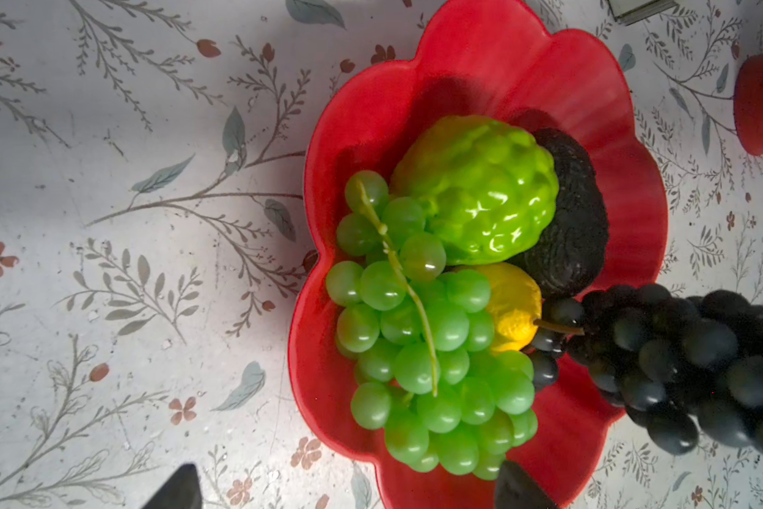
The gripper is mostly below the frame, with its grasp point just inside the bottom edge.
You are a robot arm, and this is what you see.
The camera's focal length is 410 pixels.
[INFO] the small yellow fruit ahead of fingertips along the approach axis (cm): 11
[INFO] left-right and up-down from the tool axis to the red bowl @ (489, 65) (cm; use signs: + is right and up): [+8, +7]
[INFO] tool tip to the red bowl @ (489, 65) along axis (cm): 17
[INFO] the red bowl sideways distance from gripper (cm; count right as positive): +8
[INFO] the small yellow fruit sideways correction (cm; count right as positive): +8
